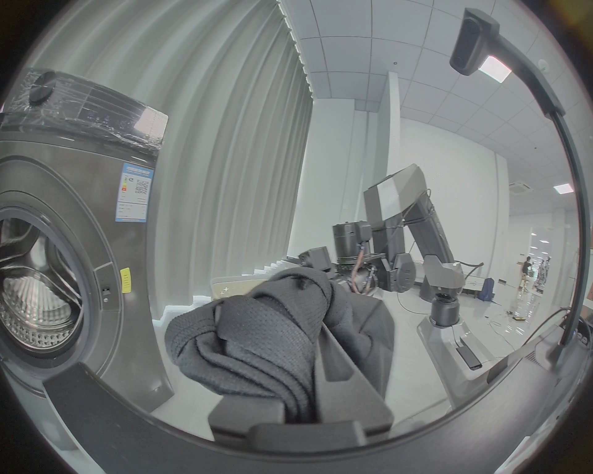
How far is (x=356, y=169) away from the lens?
7.582ft

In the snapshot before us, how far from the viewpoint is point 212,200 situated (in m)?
0.95

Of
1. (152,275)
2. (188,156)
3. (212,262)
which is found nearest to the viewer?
(152,275)

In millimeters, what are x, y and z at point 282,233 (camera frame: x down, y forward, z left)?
(-45, 2233, 200)

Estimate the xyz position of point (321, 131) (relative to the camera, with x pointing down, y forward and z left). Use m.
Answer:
(-1.740, 2.346, -0.406)

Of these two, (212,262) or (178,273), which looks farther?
(212,262)

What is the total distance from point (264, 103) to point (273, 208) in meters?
1.07

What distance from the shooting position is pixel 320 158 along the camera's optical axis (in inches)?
93.85

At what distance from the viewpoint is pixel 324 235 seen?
8.010 feet

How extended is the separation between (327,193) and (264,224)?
3.920 feet

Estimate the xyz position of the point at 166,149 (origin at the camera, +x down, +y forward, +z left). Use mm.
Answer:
(-402, 550, 592)

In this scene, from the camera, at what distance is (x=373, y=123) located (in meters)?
2.19

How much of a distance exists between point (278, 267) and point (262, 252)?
0.50 metres

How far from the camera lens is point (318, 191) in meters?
2.43

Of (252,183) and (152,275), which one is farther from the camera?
(252,183)

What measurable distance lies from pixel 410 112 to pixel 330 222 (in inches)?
90.01

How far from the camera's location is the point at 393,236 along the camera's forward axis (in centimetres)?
24.9

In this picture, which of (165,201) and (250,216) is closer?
(165,201)

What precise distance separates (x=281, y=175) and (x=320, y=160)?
919mm

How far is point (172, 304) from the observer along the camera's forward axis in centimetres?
79.5

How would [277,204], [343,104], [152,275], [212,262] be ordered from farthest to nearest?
[343,104] > [277,204] > [212,262] > [152,275]

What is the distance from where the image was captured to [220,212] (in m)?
1.01

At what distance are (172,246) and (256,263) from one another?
1019 millimetres
